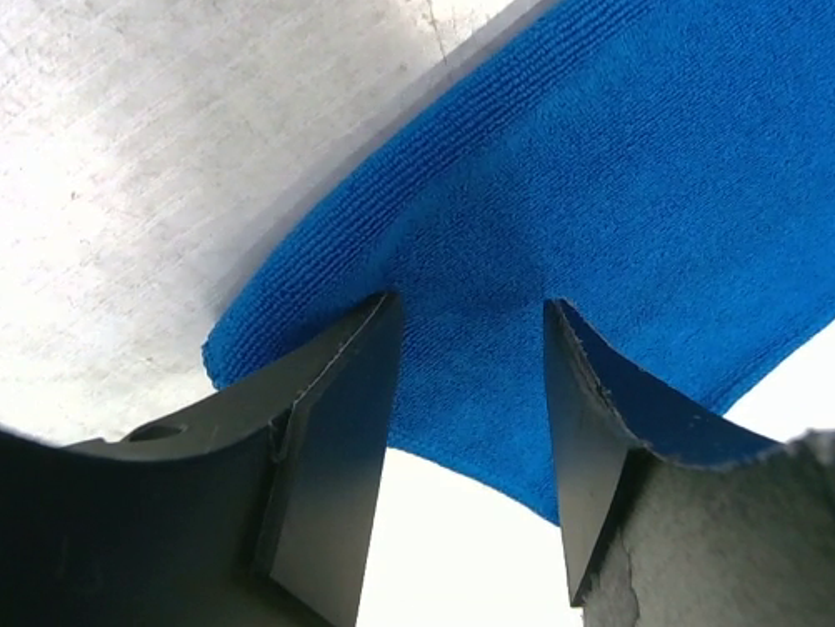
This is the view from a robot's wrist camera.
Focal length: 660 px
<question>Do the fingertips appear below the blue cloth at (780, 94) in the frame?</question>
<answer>yes</answer>
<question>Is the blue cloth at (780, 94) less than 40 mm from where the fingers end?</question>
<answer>no</answer>
